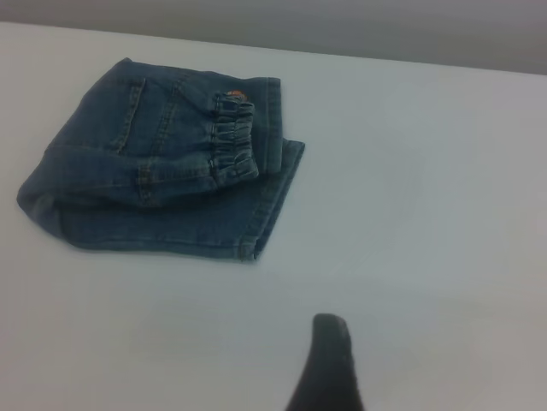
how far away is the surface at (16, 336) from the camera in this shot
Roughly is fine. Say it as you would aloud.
forty-seven centimetres
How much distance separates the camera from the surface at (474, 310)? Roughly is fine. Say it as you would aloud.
forty-eight centimetres
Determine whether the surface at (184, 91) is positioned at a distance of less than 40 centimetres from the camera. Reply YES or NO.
NO
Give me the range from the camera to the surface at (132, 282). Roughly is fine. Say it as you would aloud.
fifty centimetres
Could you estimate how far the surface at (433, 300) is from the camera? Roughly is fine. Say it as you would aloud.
forty-nine centimetres
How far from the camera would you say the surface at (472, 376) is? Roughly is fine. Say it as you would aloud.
forty-four centimetres
